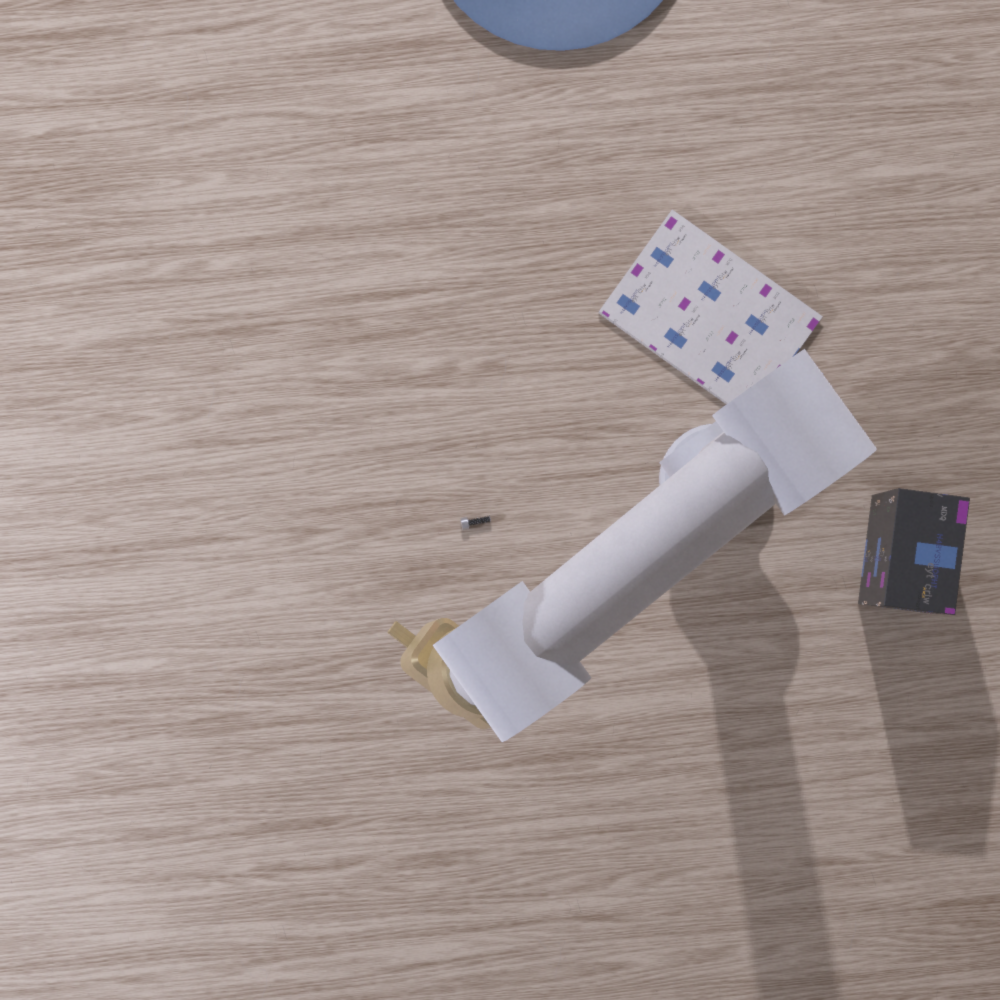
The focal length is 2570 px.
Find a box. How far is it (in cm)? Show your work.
Position in the image: (914, 551)
Endpoints: (906, 609), (921, 491)
Span in pixels = sqrt((921 - 906)^2 + (609 - 491)^2) = 119 px
Actual span: about 10.5 cm
Depth = focal length * actual span / span in pixels = 2570 * 10.5 / 119 = 226.8 cm
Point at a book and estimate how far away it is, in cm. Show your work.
Position in the image: (708, 310)
Endpoints: (673, 366), (746, 263)
Span in pixels = sqrt((746 - 673)^2 + (366 - 263)^2) = 126 px
Actual span: about 12.2 cm
Depth = focal length * actual span / span in pixels = 2570 * 12.2 / 126 = 248.8 cm
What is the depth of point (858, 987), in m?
2.44
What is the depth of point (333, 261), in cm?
247.0
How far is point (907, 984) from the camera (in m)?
2.44
